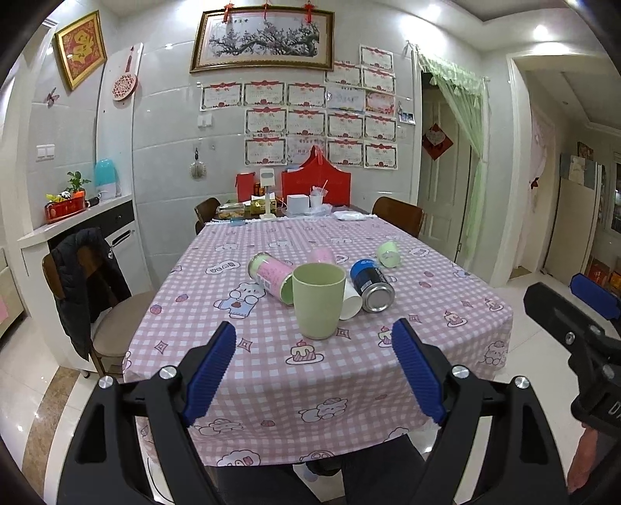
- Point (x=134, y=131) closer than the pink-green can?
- No.
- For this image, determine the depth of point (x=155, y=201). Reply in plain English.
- Point (x=155, y=201) sits about 1.38 m away.
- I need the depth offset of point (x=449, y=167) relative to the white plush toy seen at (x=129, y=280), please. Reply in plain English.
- I can't see the white plush toy here.
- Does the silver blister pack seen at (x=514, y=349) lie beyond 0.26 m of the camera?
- No silver blister pack in view, so I can't say.
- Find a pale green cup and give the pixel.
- (x=318, y=301)
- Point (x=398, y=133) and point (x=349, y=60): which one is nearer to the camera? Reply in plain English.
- Point (x=349, y=60) is nearer the lens.
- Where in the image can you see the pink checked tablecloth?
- (x=310, y=372)
